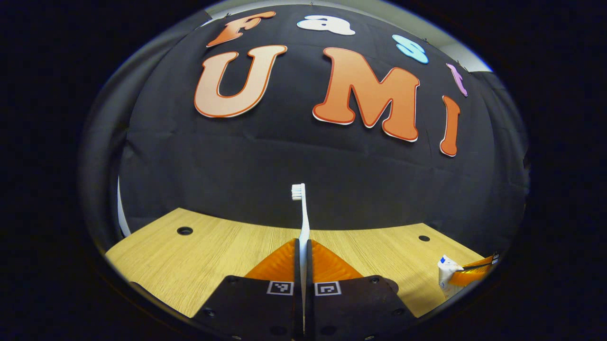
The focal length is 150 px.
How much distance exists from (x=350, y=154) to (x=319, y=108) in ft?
0.610

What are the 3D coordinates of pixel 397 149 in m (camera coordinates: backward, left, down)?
(-0.450, -0.331, -0.091)

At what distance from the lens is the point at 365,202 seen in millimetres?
508

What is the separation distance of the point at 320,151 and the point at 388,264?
0.433 metres

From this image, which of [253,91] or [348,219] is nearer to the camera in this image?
[253,91]

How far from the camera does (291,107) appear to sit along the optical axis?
0.397 meters

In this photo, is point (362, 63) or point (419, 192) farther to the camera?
point (419, 192)

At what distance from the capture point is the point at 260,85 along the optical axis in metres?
0.363

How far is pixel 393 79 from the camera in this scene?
14.60 inches

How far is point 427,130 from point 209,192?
0.841 m

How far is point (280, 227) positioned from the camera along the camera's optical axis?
0.509 metres

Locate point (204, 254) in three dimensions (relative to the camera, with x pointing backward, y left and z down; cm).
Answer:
(-27.5, 25.5, 24.1)

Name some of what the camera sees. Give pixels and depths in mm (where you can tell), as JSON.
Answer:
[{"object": "wooden desktop", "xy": [213, 255], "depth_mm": 283}, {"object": "white toothbrush", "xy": [305, 226]}, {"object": "toothpaste", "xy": [446, 274]}]

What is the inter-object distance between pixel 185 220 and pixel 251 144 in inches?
15.62

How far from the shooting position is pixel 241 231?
435mm

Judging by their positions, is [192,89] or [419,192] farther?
[419,192]

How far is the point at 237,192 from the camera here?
46.0 centimetres

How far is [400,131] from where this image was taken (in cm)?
42.5
